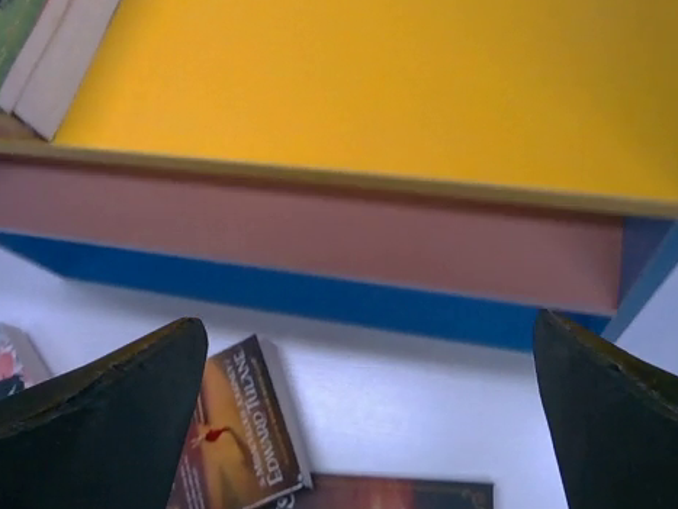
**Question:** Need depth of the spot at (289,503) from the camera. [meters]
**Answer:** 0.444 m

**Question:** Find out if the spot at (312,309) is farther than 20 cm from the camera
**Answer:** yes

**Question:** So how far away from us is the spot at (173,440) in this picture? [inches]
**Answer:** 5.1 in

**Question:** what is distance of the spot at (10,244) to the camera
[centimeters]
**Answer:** 52.0 cm

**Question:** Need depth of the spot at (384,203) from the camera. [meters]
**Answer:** 0.370 m

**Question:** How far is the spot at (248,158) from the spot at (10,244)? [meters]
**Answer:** 0.367 m

